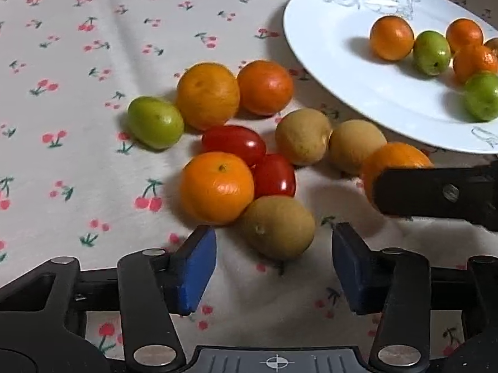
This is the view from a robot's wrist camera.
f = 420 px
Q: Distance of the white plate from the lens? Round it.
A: 12 inches
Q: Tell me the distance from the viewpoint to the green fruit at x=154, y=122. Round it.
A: 8 inches
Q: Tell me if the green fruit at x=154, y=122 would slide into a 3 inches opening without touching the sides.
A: yes
